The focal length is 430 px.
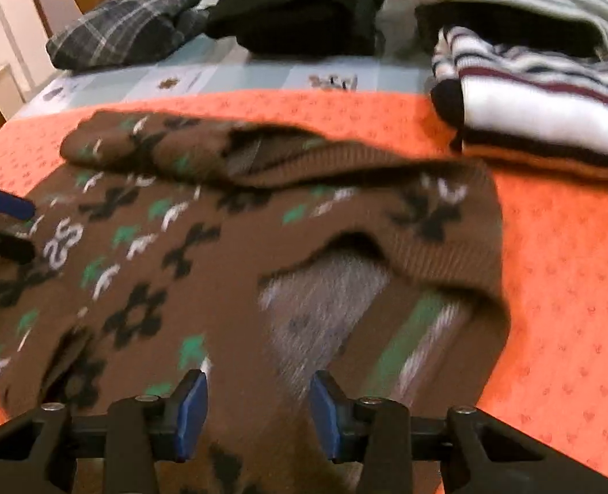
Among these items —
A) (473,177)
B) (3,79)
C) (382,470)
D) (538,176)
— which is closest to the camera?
(382,470)

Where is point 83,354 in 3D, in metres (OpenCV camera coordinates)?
(-0.133, 0.064, 0.230)

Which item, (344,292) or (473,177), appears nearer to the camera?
(344,292)

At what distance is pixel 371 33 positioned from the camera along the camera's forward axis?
0.480 metres

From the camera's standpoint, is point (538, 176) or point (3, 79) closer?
point (538, 176)

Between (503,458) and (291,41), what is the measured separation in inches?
19.51

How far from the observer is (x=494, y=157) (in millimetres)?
346

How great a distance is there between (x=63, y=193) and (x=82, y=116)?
0.562 ft

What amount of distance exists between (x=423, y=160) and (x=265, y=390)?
0.185 m

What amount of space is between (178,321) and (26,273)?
0.462ft

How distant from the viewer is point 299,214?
29.3cm

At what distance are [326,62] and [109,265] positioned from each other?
0.356m

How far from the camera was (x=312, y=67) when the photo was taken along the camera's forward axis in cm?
47.8

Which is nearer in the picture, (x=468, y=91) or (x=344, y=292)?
(x=344, y=292)

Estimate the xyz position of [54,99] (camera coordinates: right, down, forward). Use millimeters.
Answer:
(-345, -217, 509)

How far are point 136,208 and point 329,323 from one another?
6.91 inches

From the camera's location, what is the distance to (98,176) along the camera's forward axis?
0.346 metres

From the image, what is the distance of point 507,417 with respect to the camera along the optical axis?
20.2 centimetres

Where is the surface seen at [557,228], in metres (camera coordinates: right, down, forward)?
(0.196, -0.018, 0.291)

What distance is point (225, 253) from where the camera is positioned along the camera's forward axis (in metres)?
0.273

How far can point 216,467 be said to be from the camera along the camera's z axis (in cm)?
18.3

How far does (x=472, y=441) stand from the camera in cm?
7.1

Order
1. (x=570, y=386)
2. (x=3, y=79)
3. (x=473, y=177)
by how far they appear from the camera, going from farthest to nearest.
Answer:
(x=3, y=79) > (x=473, y=177) > (x=570, y=386)
